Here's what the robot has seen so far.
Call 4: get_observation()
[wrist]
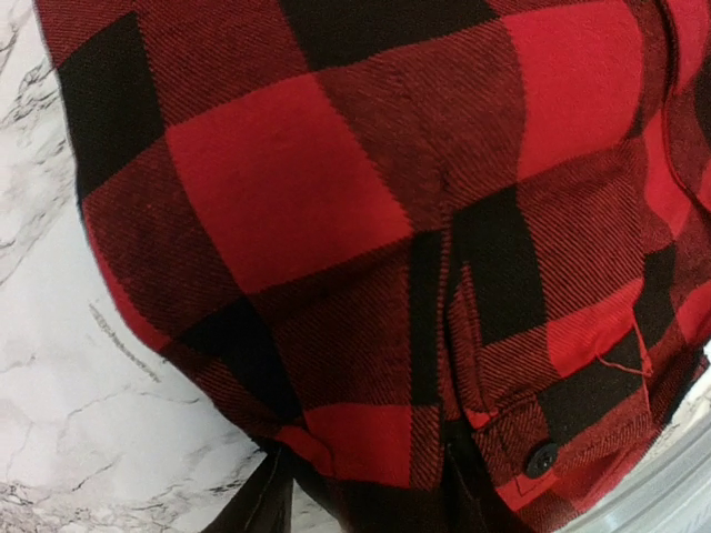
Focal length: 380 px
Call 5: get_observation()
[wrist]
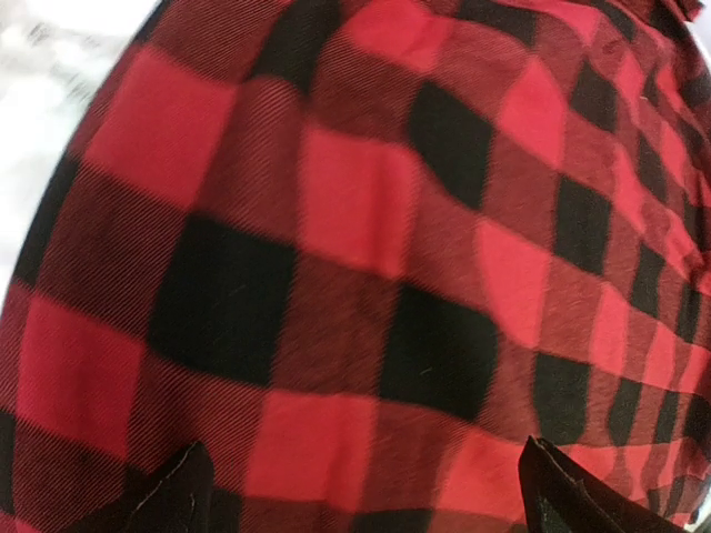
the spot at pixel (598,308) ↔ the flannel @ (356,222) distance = 12.8 cm
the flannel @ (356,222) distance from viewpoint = 11.6 cm
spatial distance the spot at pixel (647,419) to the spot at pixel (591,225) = 13.8 cm
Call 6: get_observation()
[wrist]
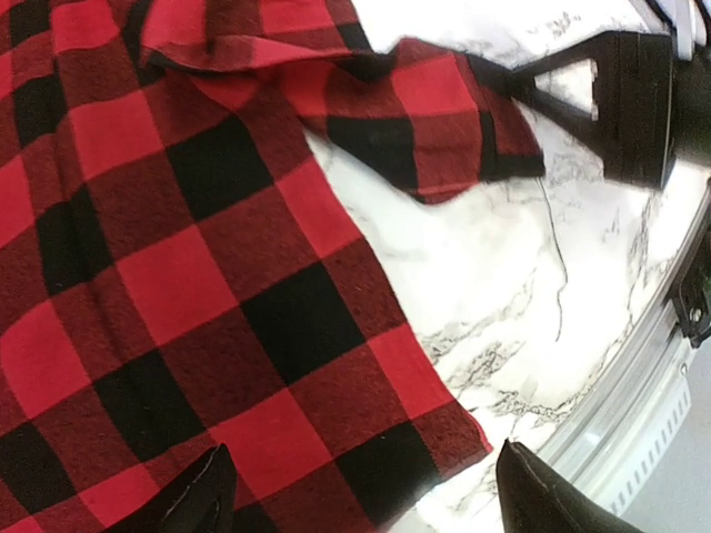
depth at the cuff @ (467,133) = 17.2 cm
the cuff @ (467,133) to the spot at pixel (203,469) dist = 17.5 cm
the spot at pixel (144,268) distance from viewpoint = 13.7 cm
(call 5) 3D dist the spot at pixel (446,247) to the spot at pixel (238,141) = 7.5 cm
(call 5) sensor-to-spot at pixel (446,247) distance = 12.5 cm
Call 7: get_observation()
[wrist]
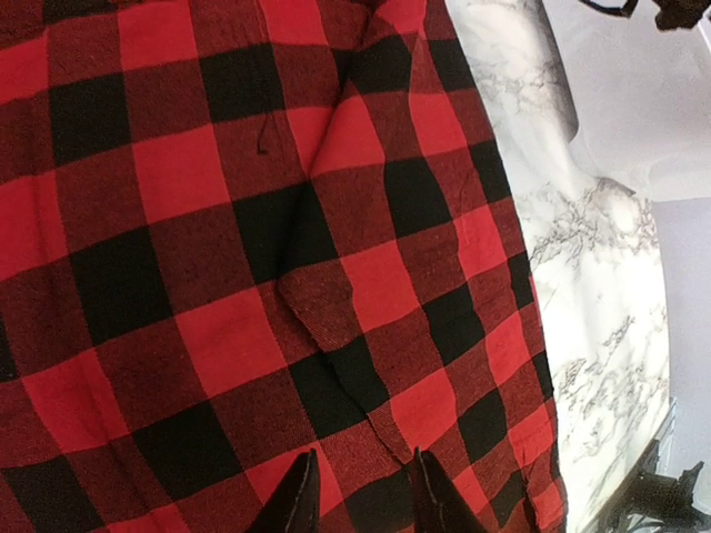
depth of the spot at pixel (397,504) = 18.5 cm
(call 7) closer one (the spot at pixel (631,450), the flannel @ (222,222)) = the flannel @ (222,222)
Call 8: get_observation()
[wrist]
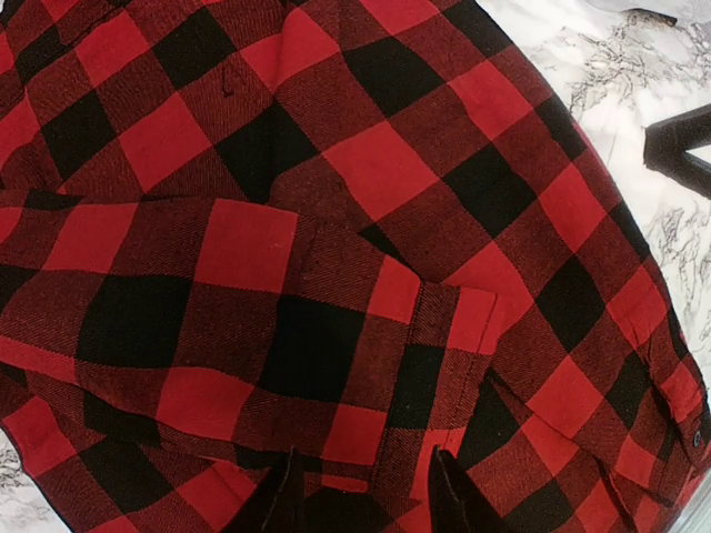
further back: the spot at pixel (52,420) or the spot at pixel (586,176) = the spot at pixel (586,176)
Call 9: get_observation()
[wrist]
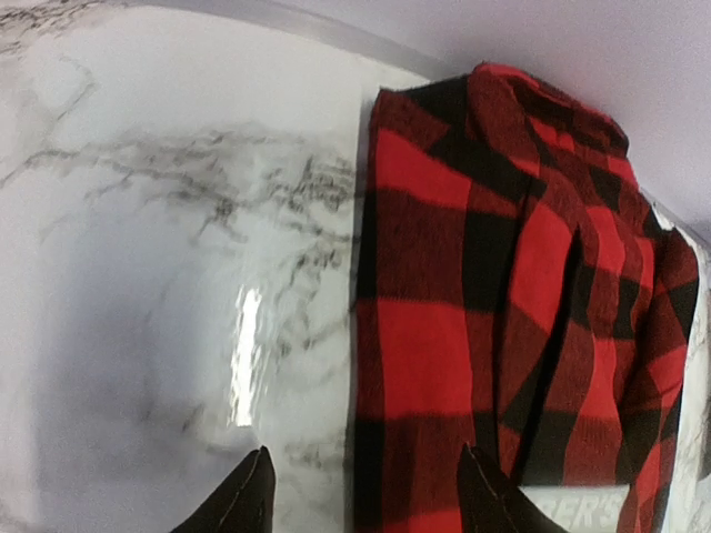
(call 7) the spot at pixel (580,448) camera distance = 29.5 cm
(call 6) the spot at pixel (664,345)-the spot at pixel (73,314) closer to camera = the spot at pixel (73,314)
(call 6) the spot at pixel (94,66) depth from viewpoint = 13.5 cm
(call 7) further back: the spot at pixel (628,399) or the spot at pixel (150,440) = the spot at pixel (628,399)
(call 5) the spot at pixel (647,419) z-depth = 17.9 cm
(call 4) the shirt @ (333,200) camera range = 6.3 cm
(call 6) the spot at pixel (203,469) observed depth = 7.7 cm
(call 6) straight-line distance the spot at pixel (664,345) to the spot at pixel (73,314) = 37.1 cm
